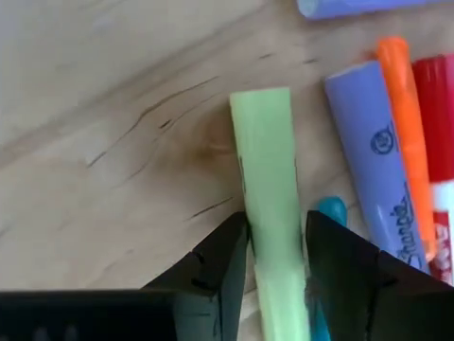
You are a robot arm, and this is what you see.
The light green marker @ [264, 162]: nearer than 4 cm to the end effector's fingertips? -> Yes.
